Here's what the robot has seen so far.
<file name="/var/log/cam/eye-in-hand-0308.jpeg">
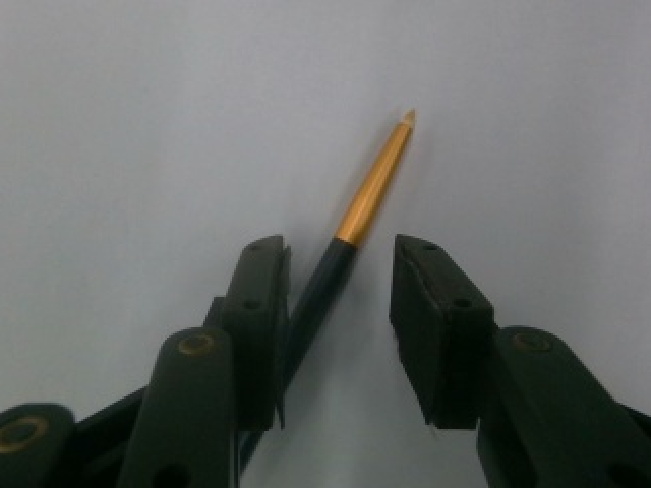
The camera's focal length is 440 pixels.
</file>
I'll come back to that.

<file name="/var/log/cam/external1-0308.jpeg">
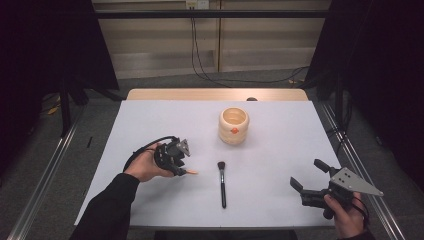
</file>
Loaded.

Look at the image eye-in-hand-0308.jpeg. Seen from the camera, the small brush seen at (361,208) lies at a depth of 11.8 cm.
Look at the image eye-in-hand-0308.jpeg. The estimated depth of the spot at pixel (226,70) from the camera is 12.3 cm.
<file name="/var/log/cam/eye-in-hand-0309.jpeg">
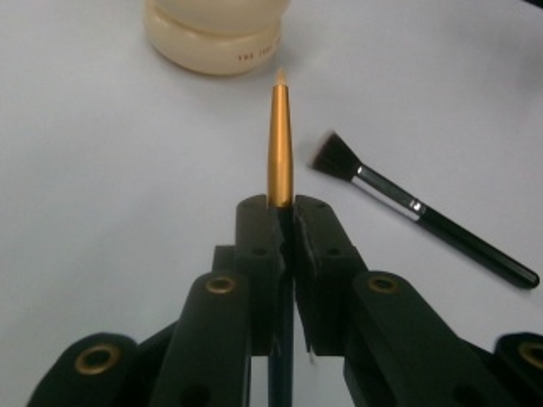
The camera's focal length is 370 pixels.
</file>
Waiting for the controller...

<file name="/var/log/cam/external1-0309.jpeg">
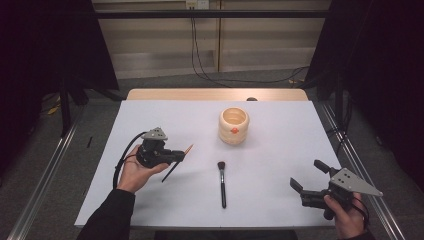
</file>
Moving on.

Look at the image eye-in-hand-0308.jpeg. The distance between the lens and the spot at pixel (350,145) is 12.3 cm.
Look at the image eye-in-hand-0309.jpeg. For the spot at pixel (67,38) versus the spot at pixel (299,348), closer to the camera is the spot at pixel (299,348).
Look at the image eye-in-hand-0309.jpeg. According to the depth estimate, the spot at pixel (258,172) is 22.1 cm from the camera.
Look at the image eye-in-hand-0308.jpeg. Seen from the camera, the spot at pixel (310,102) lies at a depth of 12.4 cm.
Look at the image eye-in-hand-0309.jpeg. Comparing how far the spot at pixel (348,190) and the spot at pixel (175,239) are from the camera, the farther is the spot at pixel (348,190).
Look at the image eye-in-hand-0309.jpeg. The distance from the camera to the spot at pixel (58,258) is 16.4 cm.
